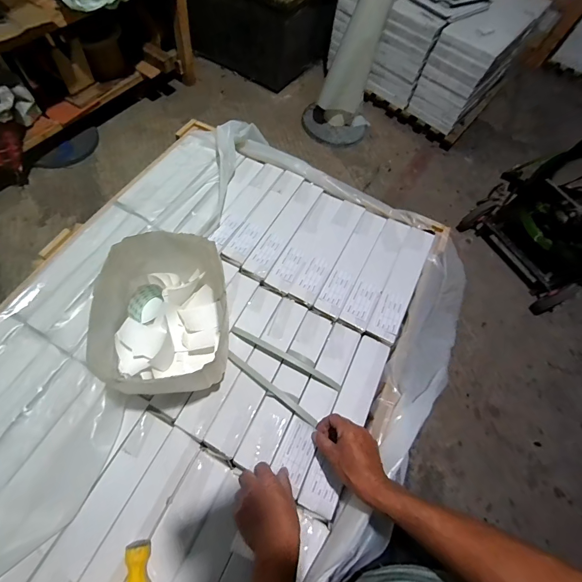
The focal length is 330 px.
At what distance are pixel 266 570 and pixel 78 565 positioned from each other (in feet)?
0.976

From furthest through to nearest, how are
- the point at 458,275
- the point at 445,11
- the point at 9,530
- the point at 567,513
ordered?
the point at 445,11 > the point at 567,513 > the point at 458,275 > the point at 9,530

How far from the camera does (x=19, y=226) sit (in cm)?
152.5

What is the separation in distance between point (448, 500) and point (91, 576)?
1275 millimetres

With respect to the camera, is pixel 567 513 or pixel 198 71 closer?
pixel 567 513

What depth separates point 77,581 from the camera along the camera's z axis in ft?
1.561

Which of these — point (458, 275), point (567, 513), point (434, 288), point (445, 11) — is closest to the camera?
point (434, 288)

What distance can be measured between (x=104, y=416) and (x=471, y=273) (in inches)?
70.92

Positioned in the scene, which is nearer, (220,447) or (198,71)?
(220,447)

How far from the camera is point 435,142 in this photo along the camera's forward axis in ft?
7.427

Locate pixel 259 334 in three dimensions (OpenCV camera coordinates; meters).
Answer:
(-0.066, 0.083, 0.651)

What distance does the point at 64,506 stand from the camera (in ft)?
1.658

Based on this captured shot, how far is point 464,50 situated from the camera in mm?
1950

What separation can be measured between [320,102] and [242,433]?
7.118 ft

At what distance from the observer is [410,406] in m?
0.634

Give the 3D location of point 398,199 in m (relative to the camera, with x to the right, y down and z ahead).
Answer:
(0.622, -0.550, 1.962)

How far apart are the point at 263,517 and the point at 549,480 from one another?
5.252ft

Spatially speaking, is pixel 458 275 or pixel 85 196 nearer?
pixel 458 275

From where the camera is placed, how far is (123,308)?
1.970 ft

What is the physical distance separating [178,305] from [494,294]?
67.14 inches

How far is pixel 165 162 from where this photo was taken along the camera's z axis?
0.842m

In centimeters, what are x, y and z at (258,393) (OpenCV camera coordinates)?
(-6.2, 18.4, 61.0)

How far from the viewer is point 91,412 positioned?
1.831 ft
